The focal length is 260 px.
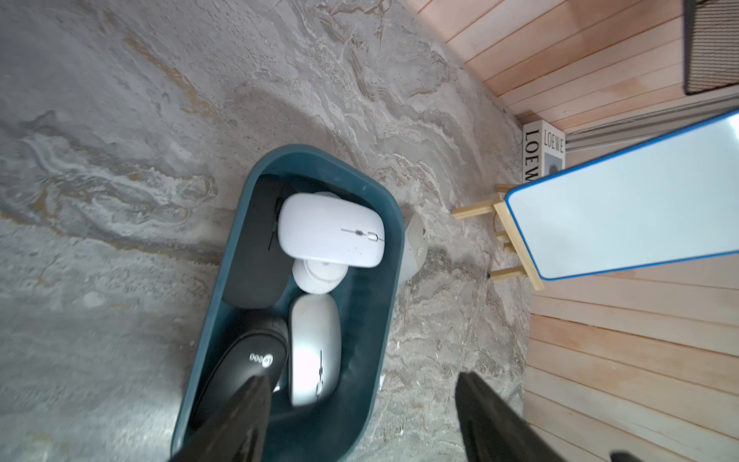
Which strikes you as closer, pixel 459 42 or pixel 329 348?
pixel 329 348

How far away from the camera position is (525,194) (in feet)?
1.183

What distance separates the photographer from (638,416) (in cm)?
56.1

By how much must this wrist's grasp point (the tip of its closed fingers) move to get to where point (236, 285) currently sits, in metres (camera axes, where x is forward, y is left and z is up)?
(0.116, 0.103, 0.013)

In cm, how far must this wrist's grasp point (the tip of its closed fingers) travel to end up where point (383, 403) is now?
30.1

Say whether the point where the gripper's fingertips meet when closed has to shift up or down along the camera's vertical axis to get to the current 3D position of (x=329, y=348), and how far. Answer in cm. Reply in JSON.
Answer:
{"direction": "down", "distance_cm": 5.7}

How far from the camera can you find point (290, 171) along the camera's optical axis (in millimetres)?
234

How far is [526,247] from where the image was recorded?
0.411m

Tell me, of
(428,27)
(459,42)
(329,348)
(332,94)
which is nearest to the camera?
(329,348)

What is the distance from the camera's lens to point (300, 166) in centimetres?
22.7

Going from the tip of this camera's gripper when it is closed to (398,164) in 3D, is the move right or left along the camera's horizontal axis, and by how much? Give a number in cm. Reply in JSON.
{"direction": "right", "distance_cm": 4.8}

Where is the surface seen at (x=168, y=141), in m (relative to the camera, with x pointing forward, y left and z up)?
(0.198, 0.148, 0.068)

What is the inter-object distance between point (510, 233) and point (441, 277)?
0.122m

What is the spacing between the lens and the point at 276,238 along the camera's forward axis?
0.226 metres

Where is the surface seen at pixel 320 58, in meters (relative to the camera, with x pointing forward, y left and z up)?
(0.277, 0.045, 0.178)

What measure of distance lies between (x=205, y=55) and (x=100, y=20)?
61 mm

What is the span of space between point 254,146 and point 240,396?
210 millimetres

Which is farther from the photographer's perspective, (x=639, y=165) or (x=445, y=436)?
(x=445, y=436)

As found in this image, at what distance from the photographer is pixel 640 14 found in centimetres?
37.2

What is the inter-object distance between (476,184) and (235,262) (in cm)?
43.7

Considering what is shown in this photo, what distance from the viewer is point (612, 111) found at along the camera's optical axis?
58.6cm

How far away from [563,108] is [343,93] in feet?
1.891

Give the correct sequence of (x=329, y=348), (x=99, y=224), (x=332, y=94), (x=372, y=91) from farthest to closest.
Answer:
(x=372, y=91), (x=332, y=94), (x=329, y=348), (x=99, y=224)

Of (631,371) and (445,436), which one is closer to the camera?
(445,436)

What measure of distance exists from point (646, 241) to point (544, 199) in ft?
0.512

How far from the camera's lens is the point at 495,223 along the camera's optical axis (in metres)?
0.536

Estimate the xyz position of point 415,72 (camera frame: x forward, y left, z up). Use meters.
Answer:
(0.372, -0.076, 0.221)
